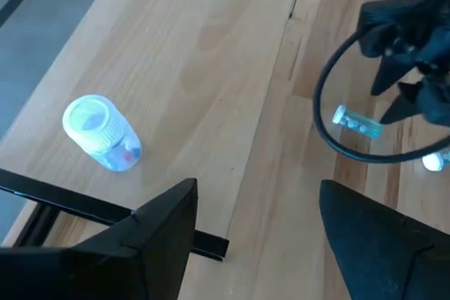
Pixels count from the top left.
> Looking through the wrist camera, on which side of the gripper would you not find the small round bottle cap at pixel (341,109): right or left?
left
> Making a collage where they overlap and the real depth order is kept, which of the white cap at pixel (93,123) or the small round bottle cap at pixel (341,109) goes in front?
the white cap
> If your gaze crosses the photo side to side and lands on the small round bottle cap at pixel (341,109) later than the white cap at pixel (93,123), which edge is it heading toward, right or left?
right
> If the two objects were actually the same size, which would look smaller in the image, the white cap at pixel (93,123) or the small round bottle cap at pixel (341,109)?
the small round bottle cap
